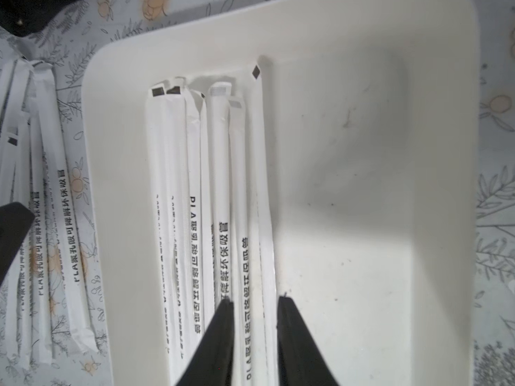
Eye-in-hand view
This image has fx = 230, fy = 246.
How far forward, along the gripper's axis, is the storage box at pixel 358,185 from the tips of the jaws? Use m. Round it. ~0.05 metres
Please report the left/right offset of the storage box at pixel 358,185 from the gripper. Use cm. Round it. 6 centimetres to the right
